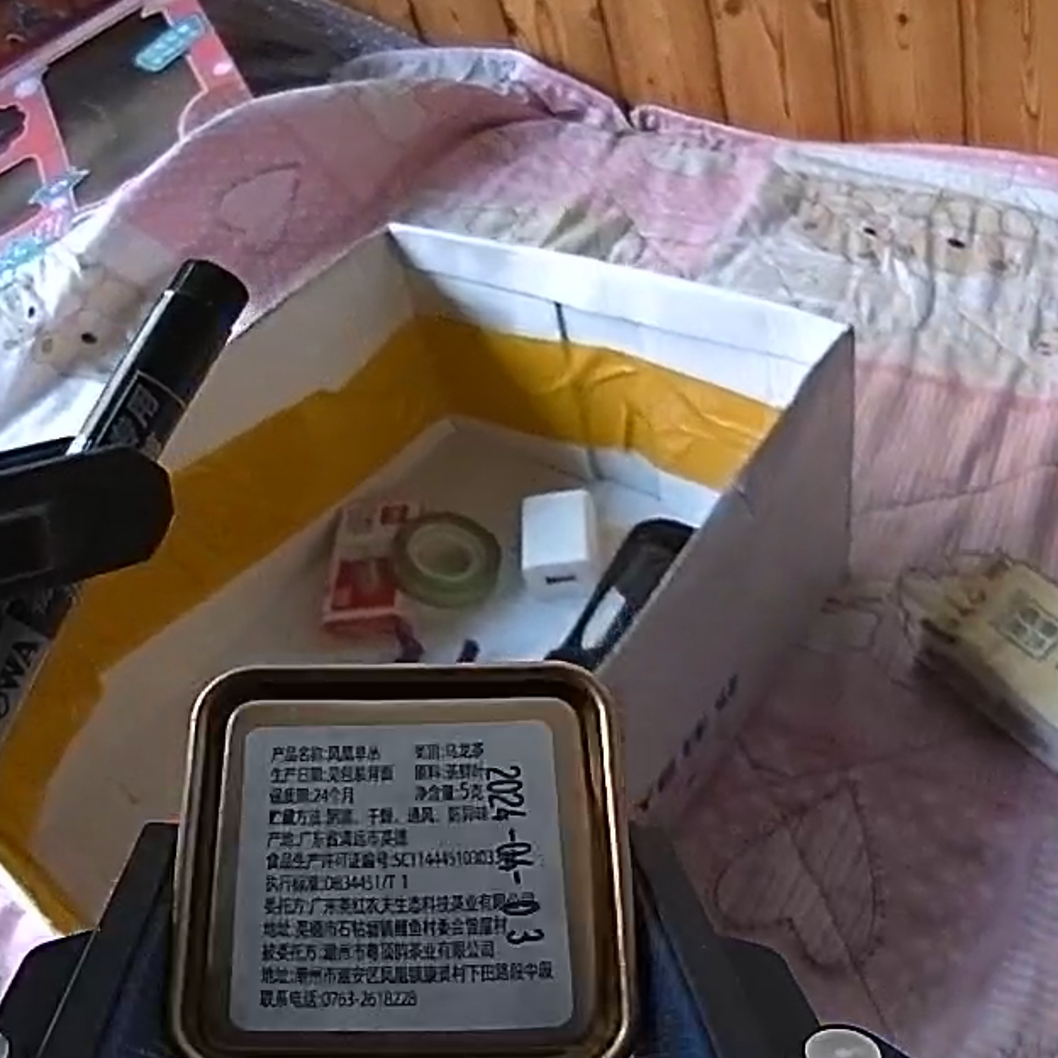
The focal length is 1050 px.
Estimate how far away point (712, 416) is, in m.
0.40
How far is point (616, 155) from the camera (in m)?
0.71
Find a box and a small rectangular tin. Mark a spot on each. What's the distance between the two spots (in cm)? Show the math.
Box: at (460, 372), depth ~ 50.1 cm
Small rectangular tin: at (404, 914), depth ~ 10.2 cm
Gap across the image ~ 13.9 cm
Depth gap = 50.1 - 10.2 = 39.9 cm
Straight-line distance = sqrt(gap across the image**2 + depth gap**2) = sqrt(13.9**2 + 39.9**2) = 42.3 cm
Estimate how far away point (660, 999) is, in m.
0.09
